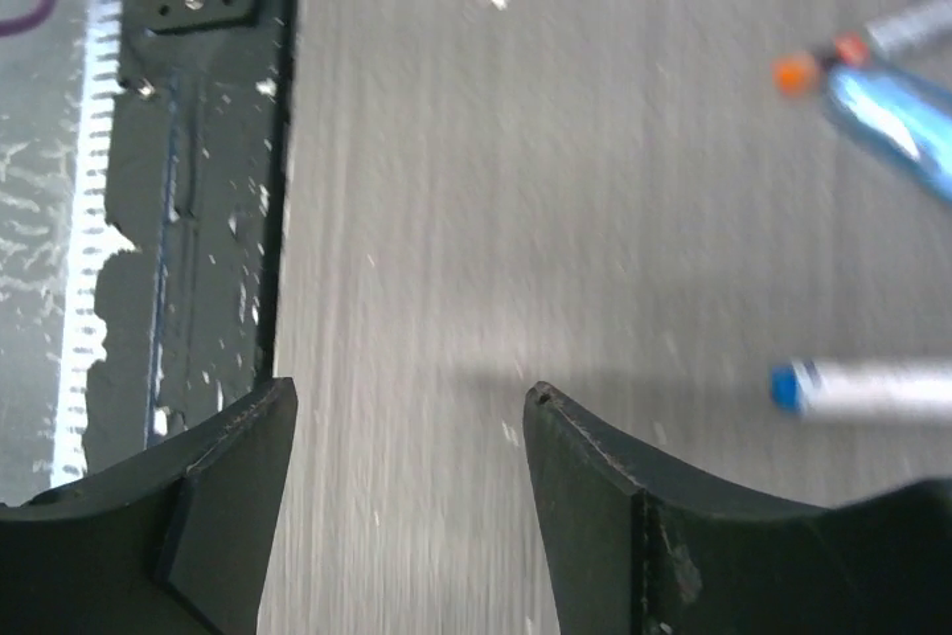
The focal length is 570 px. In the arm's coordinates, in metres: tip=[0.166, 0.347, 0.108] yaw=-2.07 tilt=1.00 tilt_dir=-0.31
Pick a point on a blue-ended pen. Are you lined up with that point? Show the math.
Blue-ended pen: at (879, 390)
Where the gripper would land if lowered vertically: (474, 389)
Offset right in the image ≈ 0.138 m
Offset up in the image ≈ -0.001 m
Image right, in the arm's axes = (cos(yaw), sin(yaw)) = (cos(-2.07), sin(-2.07)) = (-0.479, -0.878)
Image up, in the arm's axes = (-sin(yaw), cos(yaw)) = (0.878, -0.479)
Move = offset right × image right + offset up × image up = 0.138 × (-0.479, -0.878) + (-0.001) × (0.878, -0.479) = (-0.067, -0.121) m
New position = tip + move = (0.166, 0.347) + (-0.067, -0.121) = (0.099, 0.226) m
Length of the move = √((-0.067)² + (-0.121)²) = 0.138 m
Lined up (within 0.02 m)? 0.138 ≥ 0.02, so no
